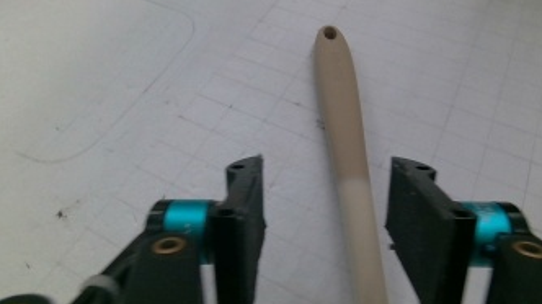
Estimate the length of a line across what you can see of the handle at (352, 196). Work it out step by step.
Real size ~ 1.6 cm
Opposite edges: (338, 199), (370, 194)
Apparent size = sqrt((370 - 338)**2 + (199 - 194)**2) = 32 px
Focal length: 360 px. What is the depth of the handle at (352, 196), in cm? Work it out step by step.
Depth = focal length * real size / apparent size = 360 * 1.6 / 32 = 18.0 cm
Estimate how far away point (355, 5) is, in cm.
26.1
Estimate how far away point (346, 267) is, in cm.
16.4
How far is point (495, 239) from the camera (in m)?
0.074
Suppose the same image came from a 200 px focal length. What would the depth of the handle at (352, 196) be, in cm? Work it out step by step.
Depth = focal length * real size / apparent size = 200 * 1.6 / 32 = 10.0 cm
